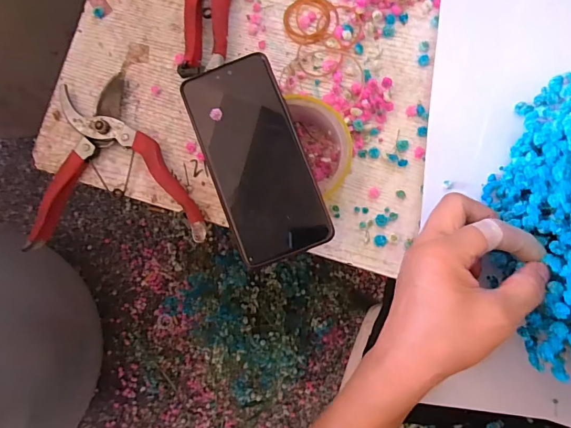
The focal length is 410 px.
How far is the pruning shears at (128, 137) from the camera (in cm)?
37.4
